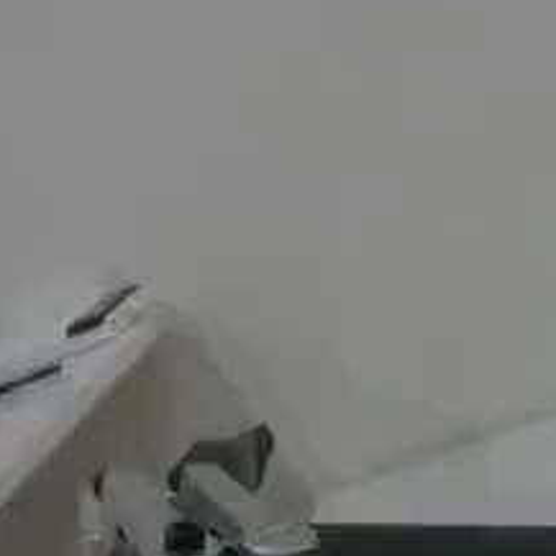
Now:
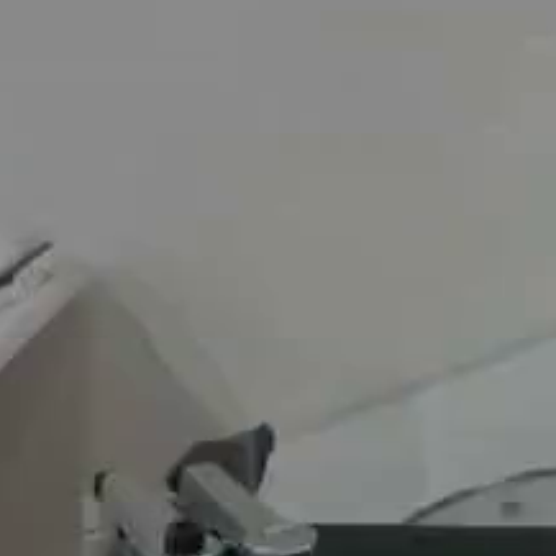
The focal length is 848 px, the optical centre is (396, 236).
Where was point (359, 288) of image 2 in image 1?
[431, 338]
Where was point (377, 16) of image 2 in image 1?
[456, 77]
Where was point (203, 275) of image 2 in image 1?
[281, 320]
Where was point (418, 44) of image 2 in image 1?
[495, 105]
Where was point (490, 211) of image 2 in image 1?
out of view
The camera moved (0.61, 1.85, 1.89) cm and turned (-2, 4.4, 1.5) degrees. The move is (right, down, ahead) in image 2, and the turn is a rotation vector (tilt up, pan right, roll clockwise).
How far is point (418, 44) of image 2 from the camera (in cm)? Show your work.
In image 1: (495, 105)
Lens distortion: small
Corrected for the turn = (495, 105) rotated by (2, -4.4, -1.5) degrees = (426, 74)
Shift in y = 74 - 44 = 30 px
Pixels from centre = 74 - 236 = -162 px
Depth = (focal length × move down - pixels from centre × move ahead) / shift = (848 × 1.85 - (-162) × 1.89) / 30 = (1568.8 - (-306.18)) / 30 = 1874.98 / 30 = 62.5 cm
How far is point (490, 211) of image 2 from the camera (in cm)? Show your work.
In image 1: out of view, so can't triangulate
Depth by eye ≈ 66.3 cm
